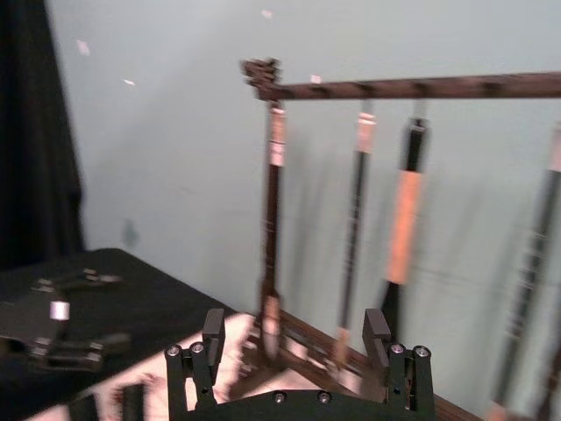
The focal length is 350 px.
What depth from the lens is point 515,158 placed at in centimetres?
31.1

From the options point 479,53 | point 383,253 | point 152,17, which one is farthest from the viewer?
point 152,17

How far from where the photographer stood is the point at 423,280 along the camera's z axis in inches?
15.19

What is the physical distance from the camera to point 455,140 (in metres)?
0.34

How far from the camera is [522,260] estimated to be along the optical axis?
0.32 metres

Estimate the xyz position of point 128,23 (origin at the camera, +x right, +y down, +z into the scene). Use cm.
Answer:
(-30.5, -37.7, 68.2)

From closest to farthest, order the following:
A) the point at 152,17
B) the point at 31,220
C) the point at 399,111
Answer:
the point at 399,111, the point at 152,17, the point at 31,220

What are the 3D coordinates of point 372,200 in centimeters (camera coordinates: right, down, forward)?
(11.4, -1.4, 42.9)

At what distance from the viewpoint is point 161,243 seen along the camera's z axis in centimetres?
75.3

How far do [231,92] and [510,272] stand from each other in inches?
17.49

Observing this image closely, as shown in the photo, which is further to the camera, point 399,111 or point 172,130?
point 172,130

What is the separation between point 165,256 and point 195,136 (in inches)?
11.40

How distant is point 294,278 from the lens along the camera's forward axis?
53.1 cm

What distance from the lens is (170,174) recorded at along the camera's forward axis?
68.5 centimetres

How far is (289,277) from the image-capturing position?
0.54m

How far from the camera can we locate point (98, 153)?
2.833 ft

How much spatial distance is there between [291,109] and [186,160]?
0.26m

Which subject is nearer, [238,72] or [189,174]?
[238,72]

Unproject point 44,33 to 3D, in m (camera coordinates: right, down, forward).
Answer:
(-0.519, -0.390, 0.747)

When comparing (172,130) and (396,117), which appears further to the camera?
(172,130)

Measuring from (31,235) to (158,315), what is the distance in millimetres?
470

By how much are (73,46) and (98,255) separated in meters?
0.54

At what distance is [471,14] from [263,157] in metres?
0.31
